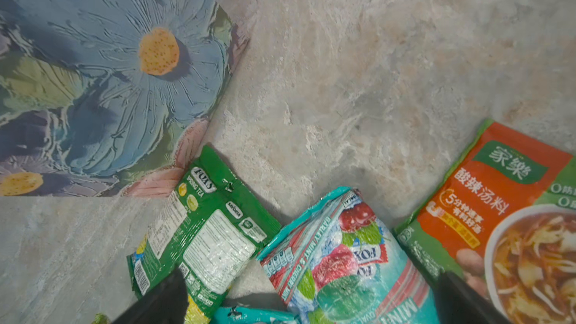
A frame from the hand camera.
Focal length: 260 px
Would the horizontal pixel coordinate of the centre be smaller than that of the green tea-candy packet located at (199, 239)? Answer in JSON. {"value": "no"}
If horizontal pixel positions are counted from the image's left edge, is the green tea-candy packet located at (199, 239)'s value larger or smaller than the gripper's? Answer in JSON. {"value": "smaller"}
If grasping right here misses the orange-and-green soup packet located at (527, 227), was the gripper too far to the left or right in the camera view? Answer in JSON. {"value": "left"}
